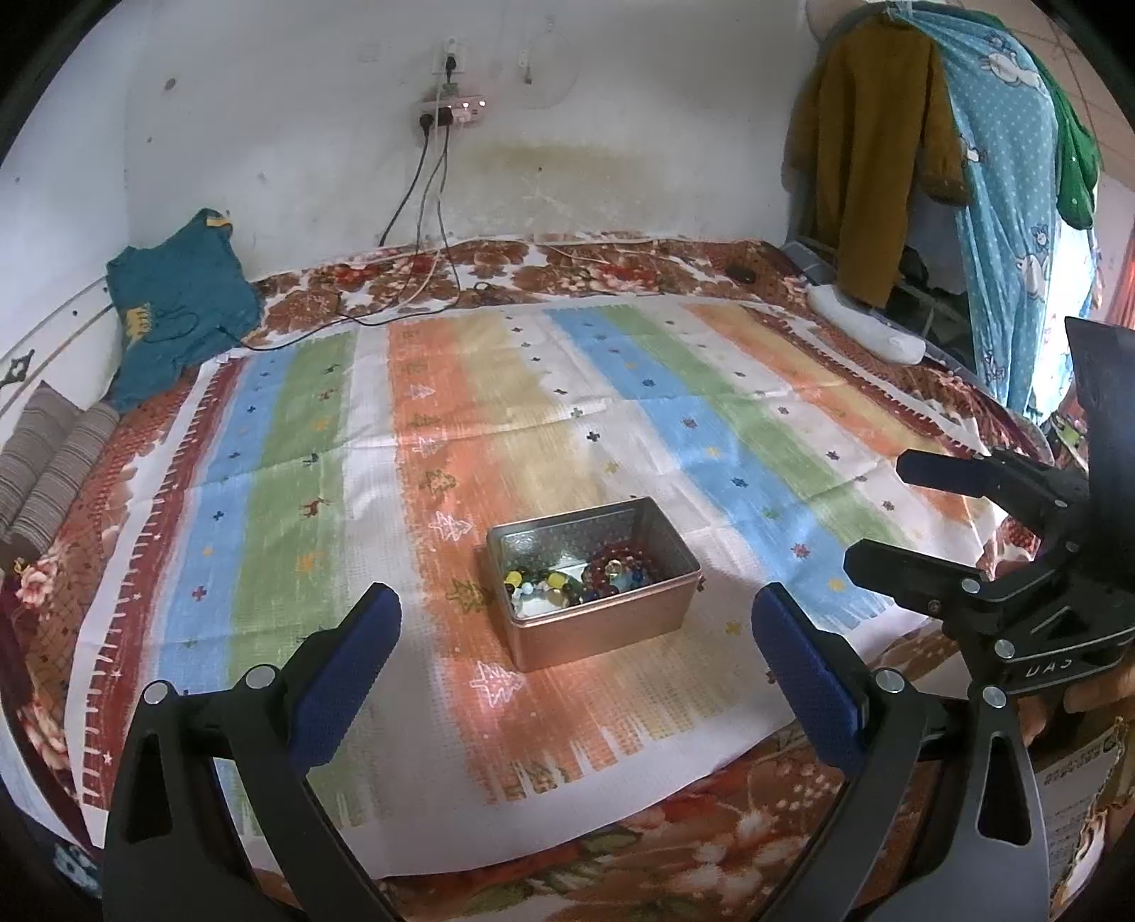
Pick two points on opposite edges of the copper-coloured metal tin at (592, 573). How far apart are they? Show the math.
True span ~ 11.6 cm
Endpoints: (575, 510), (614, 650)
Span in pixels = sqrt((614 - 575)**2 + (650 - 510)**2) = 145 px
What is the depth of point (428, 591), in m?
0.340
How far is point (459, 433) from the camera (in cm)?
52.2
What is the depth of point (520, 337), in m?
0.754
